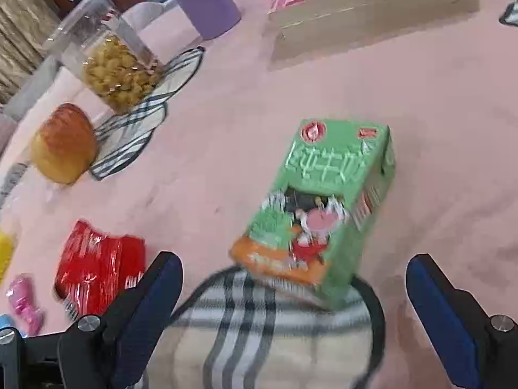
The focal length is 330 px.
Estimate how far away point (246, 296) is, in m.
0.156
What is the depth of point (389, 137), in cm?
14.9
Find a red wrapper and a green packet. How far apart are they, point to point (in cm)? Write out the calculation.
Red wrapper: pixel (99, 266), depth ≈ 16.5 cm
Green packet: pixel (300, 244), depth ≈ 12.8 cm
Gap in the image plane ≈ 12.1 cm
Depth gap = 16.5 - 12.8 = 3.7 cm
Total distance = √(gap in the image plane² + depth gap²) = √(12.1² + 3.7²) = 12.7 cm
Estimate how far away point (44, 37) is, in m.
1.733
